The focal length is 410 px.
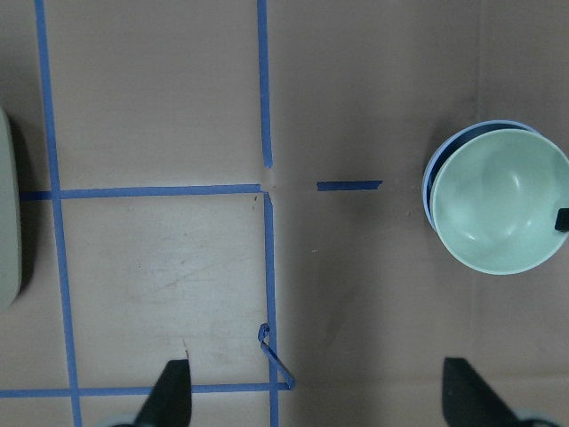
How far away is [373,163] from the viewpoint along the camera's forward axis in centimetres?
46.4

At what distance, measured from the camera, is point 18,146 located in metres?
0.458

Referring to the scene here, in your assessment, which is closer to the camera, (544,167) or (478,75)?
(544,167)

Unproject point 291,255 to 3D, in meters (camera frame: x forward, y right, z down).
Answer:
(0.476, 0.003, 0.050)

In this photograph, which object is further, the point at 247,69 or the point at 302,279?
the point at 302,279

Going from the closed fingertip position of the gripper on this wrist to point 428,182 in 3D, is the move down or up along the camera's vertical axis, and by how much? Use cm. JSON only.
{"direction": "up", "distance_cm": 9.0}

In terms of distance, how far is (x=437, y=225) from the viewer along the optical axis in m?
0.410

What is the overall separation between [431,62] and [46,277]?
0.500m

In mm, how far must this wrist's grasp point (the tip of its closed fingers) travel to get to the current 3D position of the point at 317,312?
330

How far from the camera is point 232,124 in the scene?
18.00 inches

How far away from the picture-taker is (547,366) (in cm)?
49.4

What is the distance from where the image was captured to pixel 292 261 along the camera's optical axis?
18.75 inches

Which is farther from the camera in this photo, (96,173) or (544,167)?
(96,173)

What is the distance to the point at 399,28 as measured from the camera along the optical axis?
1.462 ft

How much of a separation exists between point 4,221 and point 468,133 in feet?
1.624

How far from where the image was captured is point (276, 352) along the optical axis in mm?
490

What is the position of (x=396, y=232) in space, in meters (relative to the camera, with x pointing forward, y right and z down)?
(0.474, 0.124, 0.023)

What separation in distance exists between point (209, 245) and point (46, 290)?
19.8 cm

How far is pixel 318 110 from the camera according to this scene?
1.496 feet

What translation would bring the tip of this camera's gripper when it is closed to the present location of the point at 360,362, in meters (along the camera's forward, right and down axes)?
(0.331, 0.074, 0.120)

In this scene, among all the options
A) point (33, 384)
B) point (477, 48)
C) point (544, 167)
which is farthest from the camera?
point (33, 384)

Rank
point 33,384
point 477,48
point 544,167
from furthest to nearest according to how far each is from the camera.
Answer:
1. point 33,384
2. point 477,48
3. point 544,167

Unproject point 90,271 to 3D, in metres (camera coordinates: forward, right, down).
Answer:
(0.476, -0.230, 0.068)

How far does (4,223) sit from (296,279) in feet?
1.055

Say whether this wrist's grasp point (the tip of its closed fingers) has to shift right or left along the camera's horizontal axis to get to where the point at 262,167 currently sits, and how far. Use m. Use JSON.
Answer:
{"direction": "left", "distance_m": 0.041}

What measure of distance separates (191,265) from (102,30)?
0.275 meters

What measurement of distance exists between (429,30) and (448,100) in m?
0.078
